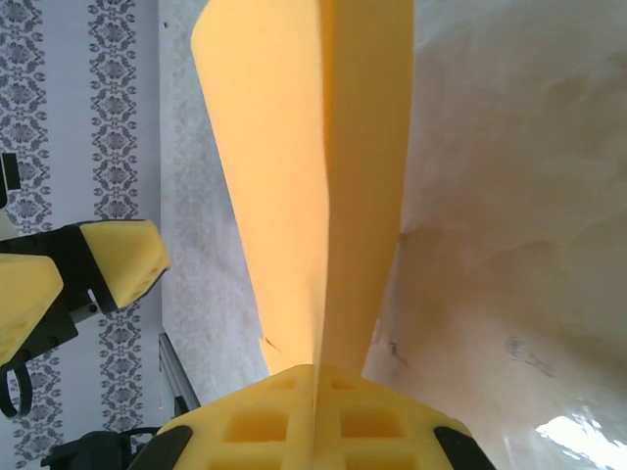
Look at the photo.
- At what distance from the camera does the spot at pixel 31,210 appear in cm?
- 61.1 cm
- Please identify which of the spot at pixel 70,311 and the spot at pixel 4,119 is nearest the camera.
- The spot at pixel 70,311
- How far back from the lens is the spot at pixel 316,417 in cm?
- 6.6 cm
- Identify whichever of the spot at pixel 152,111 and the spot at pixel 570,83 lies farther from the camera.
- The spot at pixel 152,111
- Estimate the distance from the camera to the spot at pixel 520,256. (in cm)
- 10.3 cm
